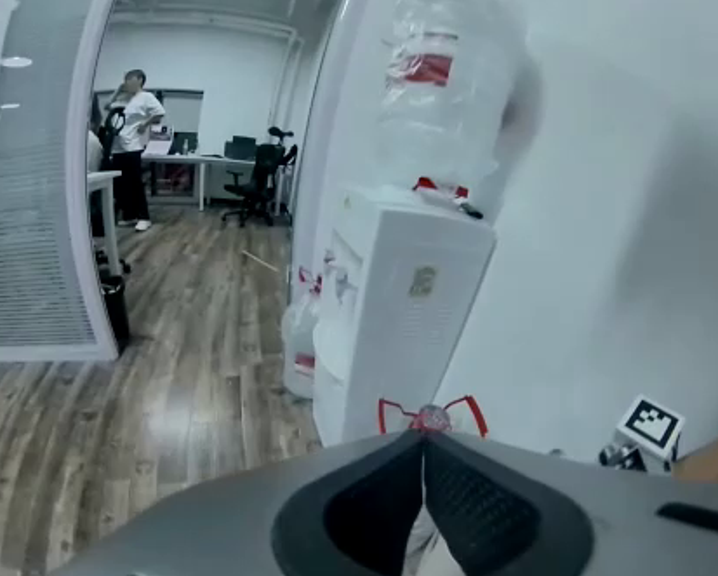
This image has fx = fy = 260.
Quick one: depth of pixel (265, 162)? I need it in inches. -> 126.3
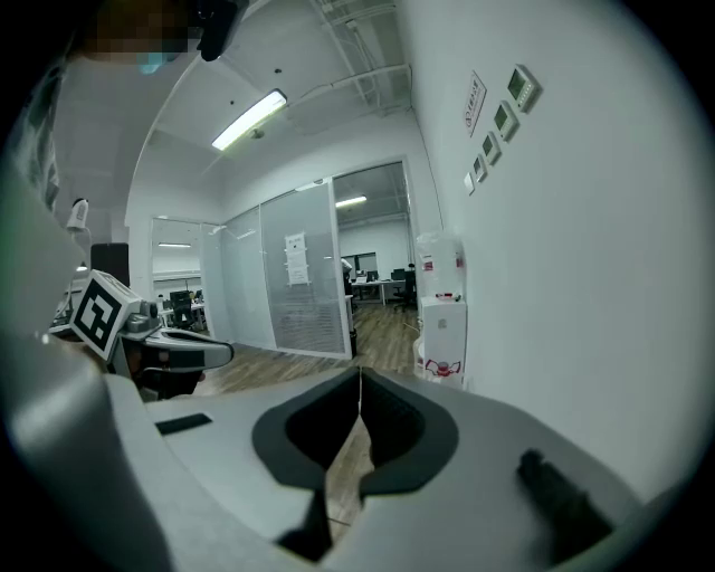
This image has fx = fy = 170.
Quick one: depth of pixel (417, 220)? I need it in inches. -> 65.9
